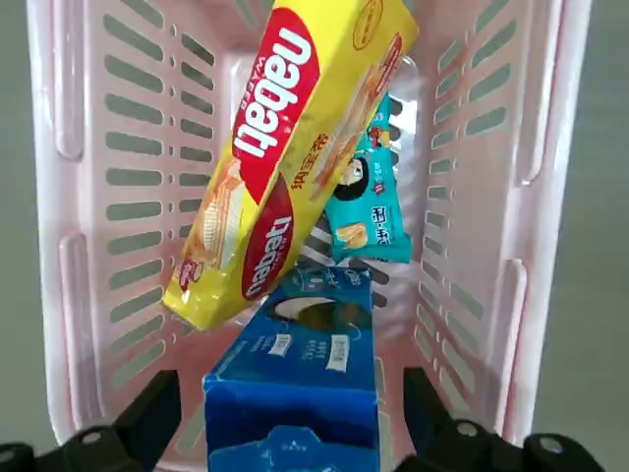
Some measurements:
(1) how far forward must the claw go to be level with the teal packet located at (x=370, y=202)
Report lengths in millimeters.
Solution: Roughly 103 mm
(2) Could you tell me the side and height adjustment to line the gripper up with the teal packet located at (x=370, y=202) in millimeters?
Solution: Right: 44 mm, then up: 66 mm
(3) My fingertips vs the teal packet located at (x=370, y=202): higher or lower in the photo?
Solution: Lower
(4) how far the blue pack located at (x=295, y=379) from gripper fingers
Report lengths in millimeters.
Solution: Roughly 28 mm
